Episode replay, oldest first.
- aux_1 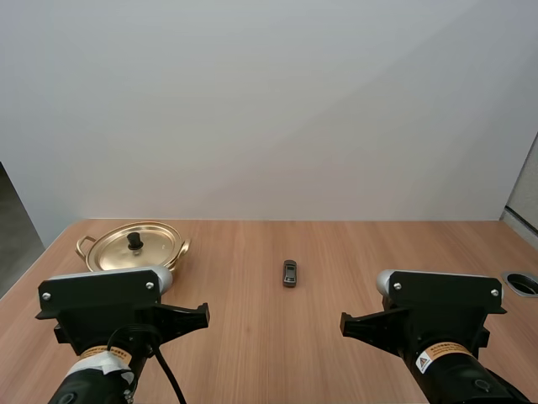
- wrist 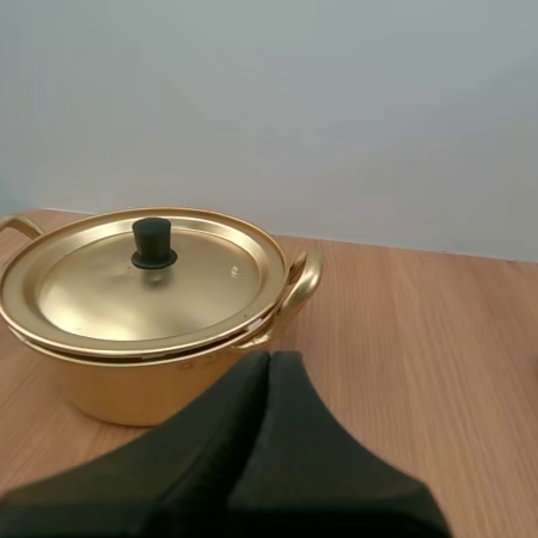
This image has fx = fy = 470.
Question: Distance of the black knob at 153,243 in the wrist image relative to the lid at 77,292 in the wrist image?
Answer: 5.0 cm

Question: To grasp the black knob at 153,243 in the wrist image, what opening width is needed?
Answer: 2.0 cm

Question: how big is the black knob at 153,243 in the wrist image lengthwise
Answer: 3.0 cm

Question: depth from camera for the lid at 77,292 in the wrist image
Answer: 26.1 cm

